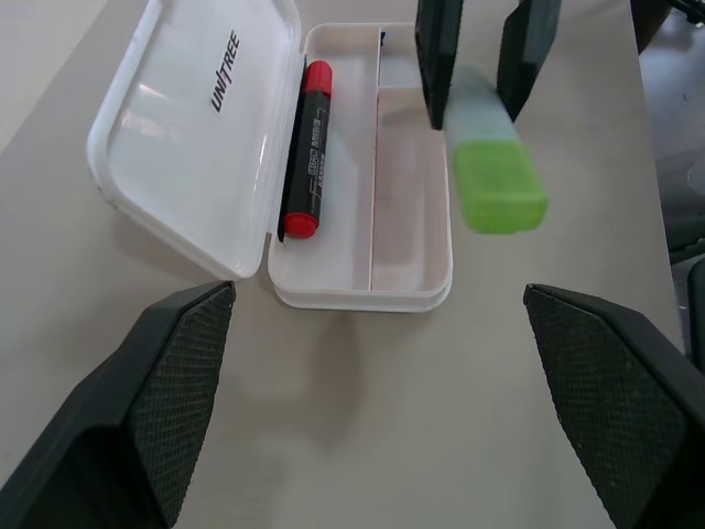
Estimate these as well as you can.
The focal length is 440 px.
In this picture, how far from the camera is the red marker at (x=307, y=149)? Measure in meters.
About 0.237 m.
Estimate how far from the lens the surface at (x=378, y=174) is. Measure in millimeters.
252 mm, roughly.
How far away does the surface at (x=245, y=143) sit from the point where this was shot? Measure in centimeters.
About 20.8 cm.
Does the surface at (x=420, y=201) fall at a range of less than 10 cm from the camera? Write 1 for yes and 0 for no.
0
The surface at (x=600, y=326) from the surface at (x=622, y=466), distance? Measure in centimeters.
Looks like 2.2 cm.
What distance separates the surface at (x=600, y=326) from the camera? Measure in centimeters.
Somewhere near 7.3 cm.
